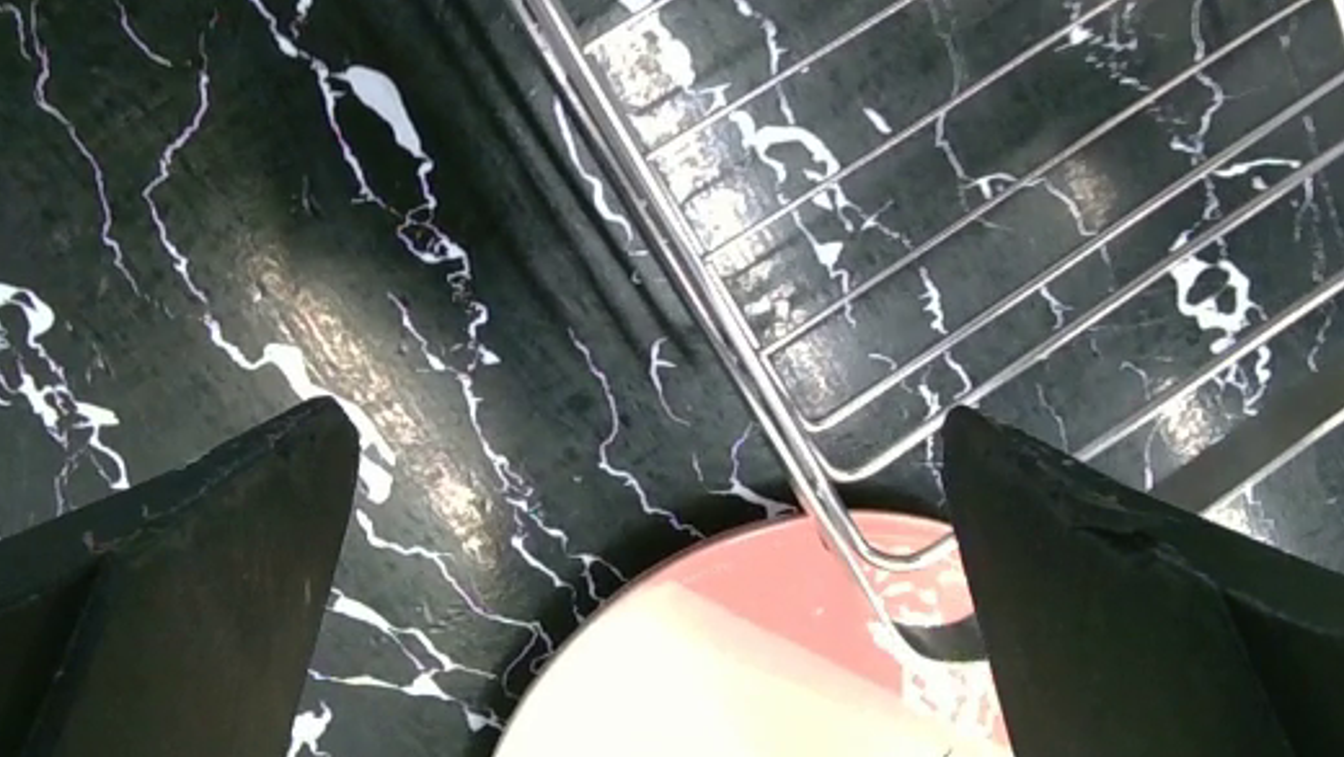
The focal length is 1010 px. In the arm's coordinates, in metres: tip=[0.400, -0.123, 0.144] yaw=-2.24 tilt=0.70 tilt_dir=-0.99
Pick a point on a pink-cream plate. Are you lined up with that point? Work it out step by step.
Pink-cream plate: at (727, 745)
Going straight down, the gripper lands at: (536, 268)
Error right in the image ≈ 0.057 m
Error up in the image ≈ -0.154 m
Image right, in the arm's axes = (cos(yaw), sin(yaw)) = (cos(-2.24), sin(-2.24)) = (-0.620, -0.784)
Image up, in the arm's axes = (-sin(yaw), cos(yaw)) = (0.784, -0.620)
Move = error right × image right + error up × image up = 0.057 × (-0.620, -0.784) + (-0.154) × (0.784, -0.620) = (-0.156, 0.051) m
Goal = tip + move = (0.400, -0.123) + (-0.156, 0.051) = (0.244, -0.072) m
Distance to move = √((-0.156)² + 0.051²) = 0.164 m
Lined up (within 0.02 m)? 0.164 ≥ 0.02, so no
